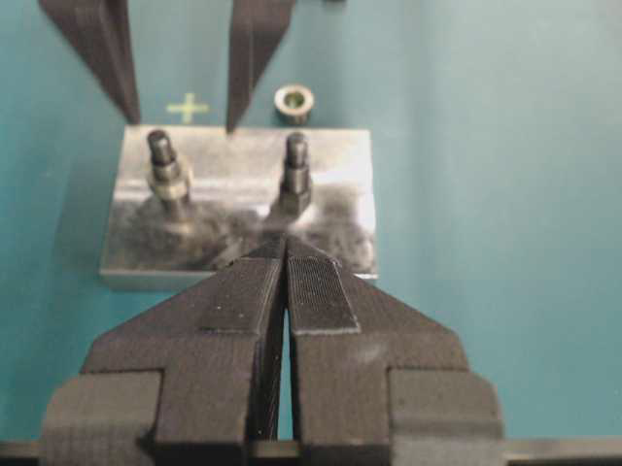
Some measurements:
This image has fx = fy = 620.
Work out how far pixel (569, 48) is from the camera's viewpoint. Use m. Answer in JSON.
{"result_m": 0.431}
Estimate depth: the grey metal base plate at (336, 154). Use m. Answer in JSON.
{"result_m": 0.359}
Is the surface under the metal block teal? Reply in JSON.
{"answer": "yes"}
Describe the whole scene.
A shiny metal block with two dark upright pegs sits on a teal surface, and the left peg has a metal ring-like piece around it. A small brass-coloured ring lies just behind the block, near a yellowish plus-shaped mark. Dark gripper jaws reach in from the bottom, and two blurry dark pointed shapes come in from the top.
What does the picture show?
A dark gripper is in front of a shiny metal block with two upright pegs, on a teal surface.
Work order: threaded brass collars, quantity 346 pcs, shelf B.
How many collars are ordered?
The work order lists 346 pcs.
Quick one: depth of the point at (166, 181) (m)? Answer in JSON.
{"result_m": 0.323}
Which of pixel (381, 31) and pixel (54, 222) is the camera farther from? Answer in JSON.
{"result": "pixel (381, 31)"}
